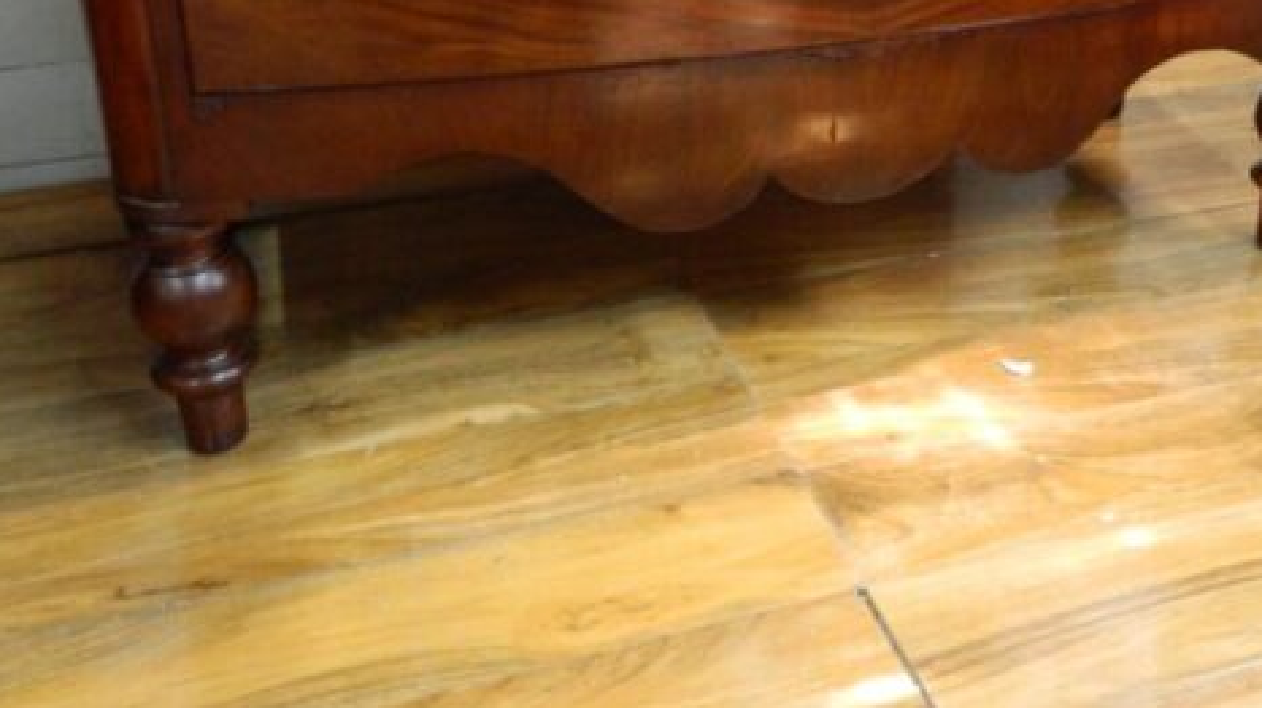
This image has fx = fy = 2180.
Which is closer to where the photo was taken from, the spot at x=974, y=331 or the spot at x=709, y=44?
the spot at x=709, y=44
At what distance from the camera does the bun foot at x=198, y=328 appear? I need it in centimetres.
around 162 cm
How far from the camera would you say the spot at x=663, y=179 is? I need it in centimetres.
around 165 cm
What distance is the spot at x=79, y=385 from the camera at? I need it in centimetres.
around 179 cm
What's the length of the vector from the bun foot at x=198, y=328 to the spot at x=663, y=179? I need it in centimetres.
around 36 cm
